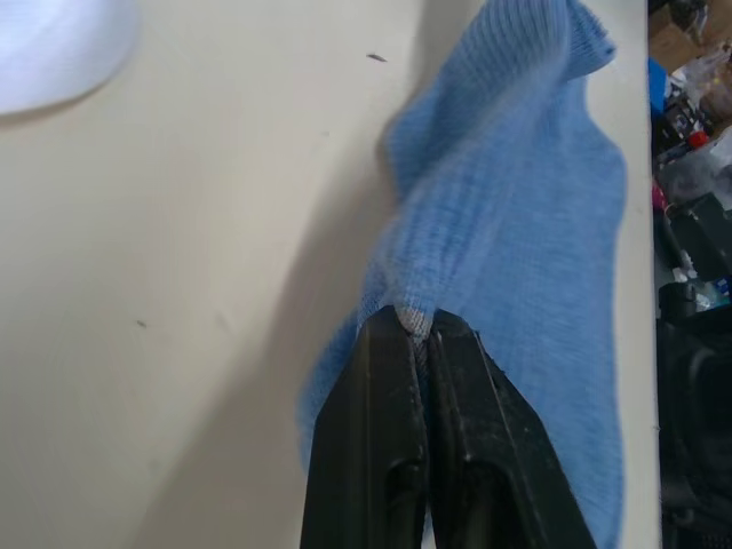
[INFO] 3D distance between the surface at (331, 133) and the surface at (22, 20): 8 cm
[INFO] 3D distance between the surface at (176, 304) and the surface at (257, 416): 3 cm
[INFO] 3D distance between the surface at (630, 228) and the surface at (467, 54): 13 cm
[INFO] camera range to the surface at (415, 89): 17 cm
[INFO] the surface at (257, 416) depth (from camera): 10 cm
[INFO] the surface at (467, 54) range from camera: 16 cm
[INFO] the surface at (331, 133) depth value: 14 cm
